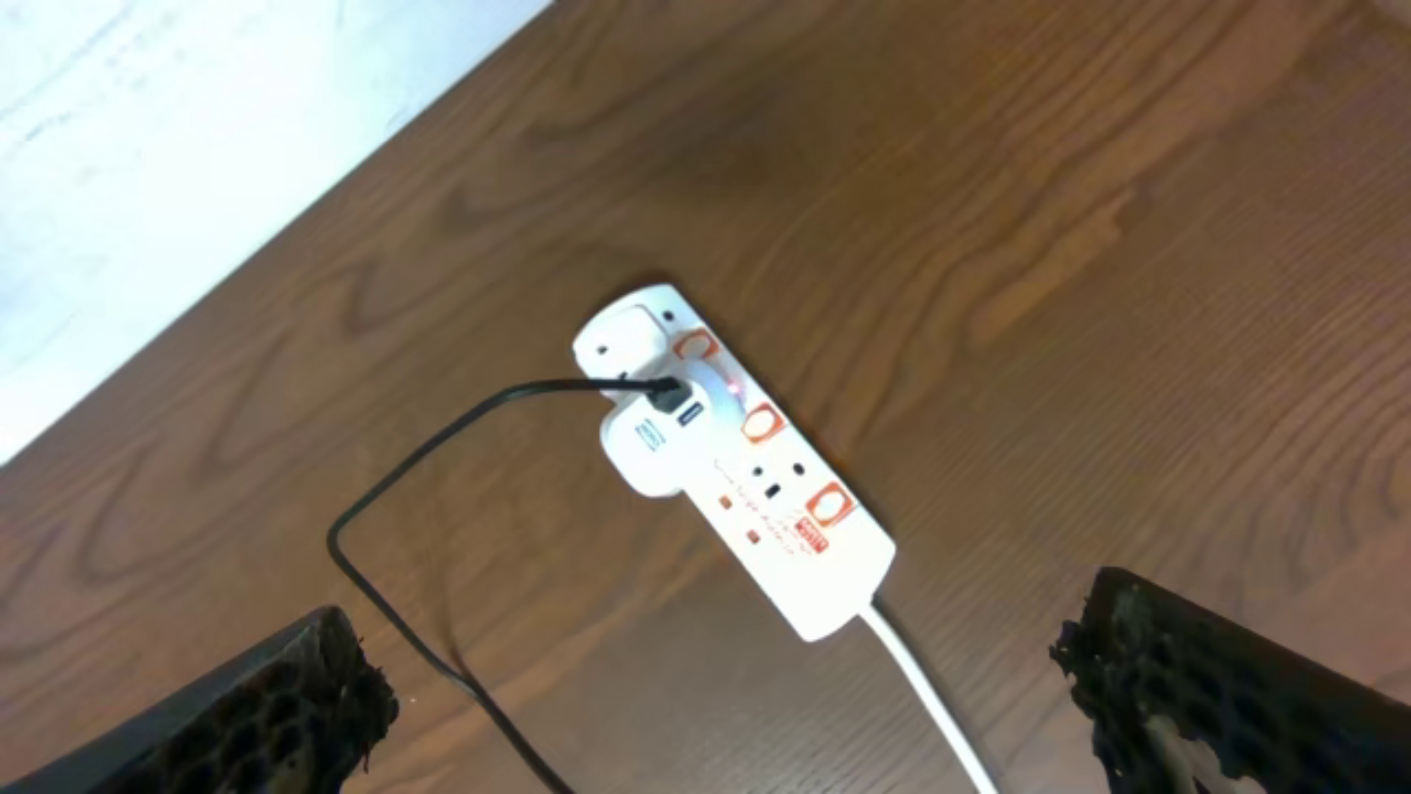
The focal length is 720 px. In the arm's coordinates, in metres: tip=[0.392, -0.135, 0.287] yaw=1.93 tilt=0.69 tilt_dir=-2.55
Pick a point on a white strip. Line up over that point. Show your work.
White strip: at (739, 475)
Spot straight below the gripper: (806, 592)
Error right in the image ≈ -0.034 m
Error up in the image ≈ 0.059 m
Image right, in the arm's axes = (cos(yaw), sin(yaw)) = (cos(1.93), sin(1.93)) = (-0.352, 0.936)
Image up, in the arm's axes = (-sin(yaw), cos(yaw)) = (-0.936, -0.352)
Move = error right × image right + error up × image up = -0.034 × (-0.352, 0.936) + 0.059 × (-0.936, -0.352) = (-0.043, -0.053) m
New position = tip + move = (0.392, -0.135) + (-0.043, -0.053) = (0.349, -0.188) m
Length of the move = √((-0.043)² + (-0.053)²) = 0.068 m
Lined up before moving (within 0.02 m)? 0.068 ≥ 0.02, so no
